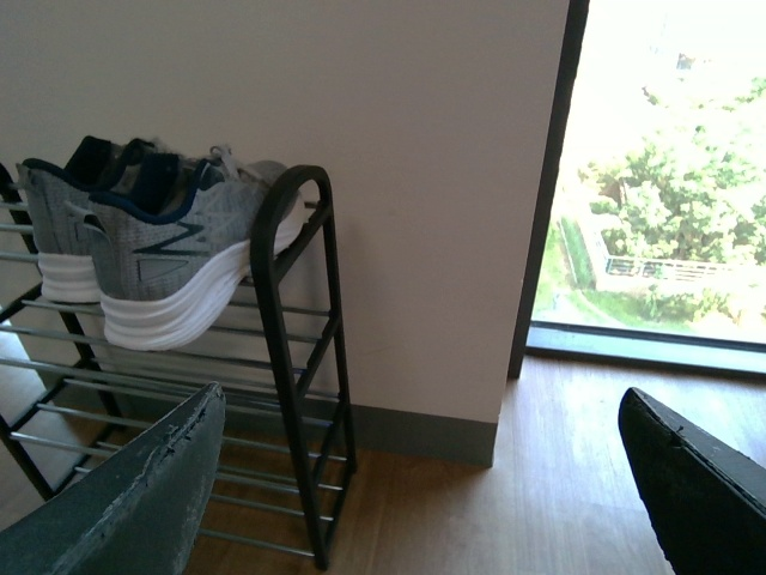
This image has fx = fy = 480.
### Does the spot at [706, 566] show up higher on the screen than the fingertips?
No.

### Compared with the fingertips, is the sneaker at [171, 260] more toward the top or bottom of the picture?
The sneaker at [171, 260] is nearer the top of the picture than the fingertips.

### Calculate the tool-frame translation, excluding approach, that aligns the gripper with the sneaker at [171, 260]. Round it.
Go 17 cm to the left and 9 cm down.

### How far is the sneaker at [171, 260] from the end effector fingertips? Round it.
The gap is 31 cm.

